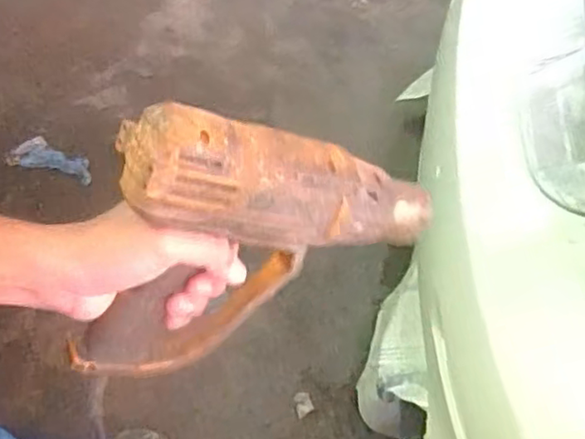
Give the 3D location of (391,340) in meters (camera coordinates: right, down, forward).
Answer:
(0.184, 0.232, 1.265)

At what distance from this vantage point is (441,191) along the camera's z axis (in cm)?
103.4

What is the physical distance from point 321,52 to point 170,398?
1160 mm

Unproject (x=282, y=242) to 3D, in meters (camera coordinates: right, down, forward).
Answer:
(-0.008, 0.015, 0.429)

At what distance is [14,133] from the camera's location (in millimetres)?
1852

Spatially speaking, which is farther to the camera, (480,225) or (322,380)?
(322,380)

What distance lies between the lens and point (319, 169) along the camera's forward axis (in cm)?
41.0

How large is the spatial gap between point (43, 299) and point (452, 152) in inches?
31.60

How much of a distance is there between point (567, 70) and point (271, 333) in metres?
0.784

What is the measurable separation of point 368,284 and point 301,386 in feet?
0.876

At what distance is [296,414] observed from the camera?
4.490 ft

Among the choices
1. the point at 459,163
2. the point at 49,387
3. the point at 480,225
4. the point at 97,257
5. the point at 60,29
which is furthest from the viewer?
the point at 60,29

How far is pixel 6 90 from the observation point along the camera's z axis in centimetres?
186.4

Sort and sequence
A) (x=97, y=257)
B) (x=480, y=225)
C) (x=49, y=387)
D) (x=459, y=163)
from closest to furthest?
(x=97, y=257) → (x=480, y=225) → (x=459, y=163) → (x=49, y=387)

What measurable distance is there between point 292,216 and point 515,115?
70.3 centimetres

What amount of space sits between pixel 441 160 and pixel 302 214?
69.3 cm

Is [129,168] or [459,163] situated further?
[459,163]

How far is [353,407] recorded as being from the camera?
4.546 feet

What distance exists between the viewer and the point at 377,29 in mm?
1999

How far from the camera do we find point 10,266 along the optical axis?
376 millimetres

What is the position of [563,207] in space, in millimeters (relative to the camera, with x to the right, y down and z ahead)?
(336, -16, 847)

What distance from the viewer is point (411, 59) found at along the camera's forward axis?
1945 mm

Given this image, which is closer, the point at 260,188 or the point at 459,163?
the point at 260,188
